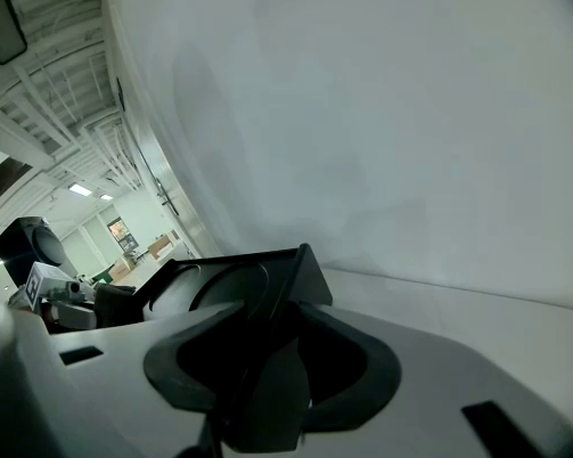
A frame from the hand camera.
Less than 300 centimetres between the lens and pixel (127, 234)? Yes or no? No
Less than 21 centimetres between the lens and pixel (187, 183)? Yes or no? No
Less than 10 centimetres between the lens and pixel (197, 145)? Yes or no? No
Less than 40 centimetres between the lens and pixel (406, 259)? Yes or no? Yes
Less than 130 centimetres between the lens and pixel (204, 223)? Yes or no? Yes
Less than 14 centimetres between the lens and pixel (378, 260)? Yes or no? No
